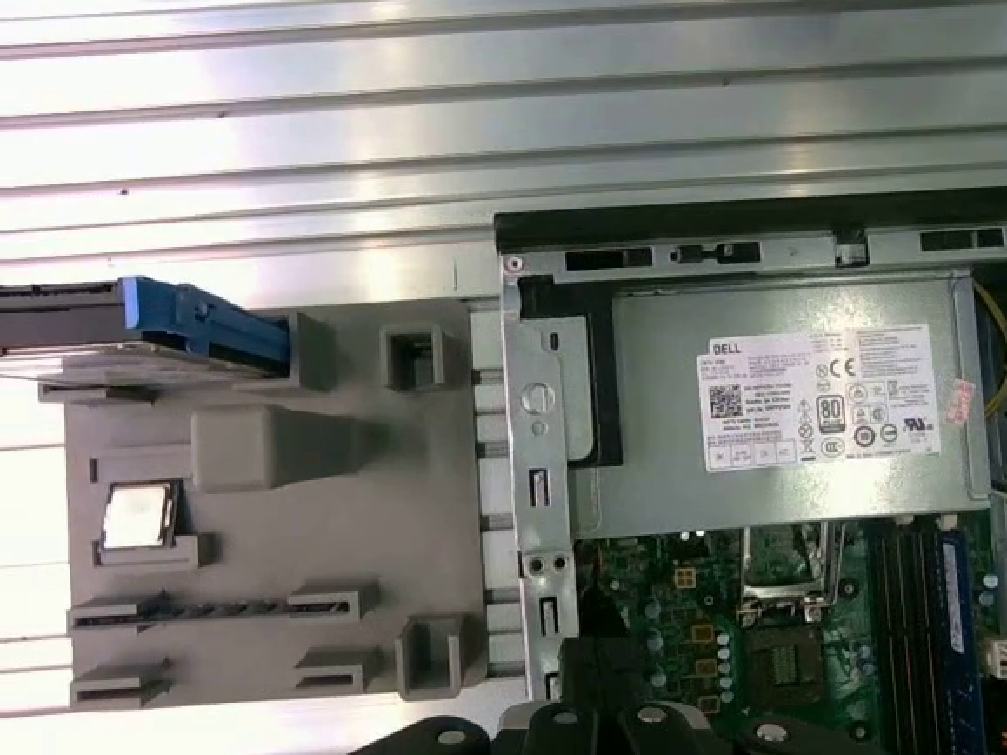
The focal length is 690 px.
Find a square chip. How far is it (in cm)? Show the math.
Location: (783, 656)
Endpoints: (782, 628), (788, 705)
Span in pixels = √((788 - 782)² + (705 - 628)²) = 77 px
Actual span ≈ 4.0 cm
Distance = focal length × actual span / span in pixels = 690 × 4.0 / 77 = 35.8 cm
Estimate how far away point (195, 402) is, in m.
0.36
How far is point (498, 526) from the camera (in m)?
0.38
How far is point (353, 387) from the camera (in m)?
0.37
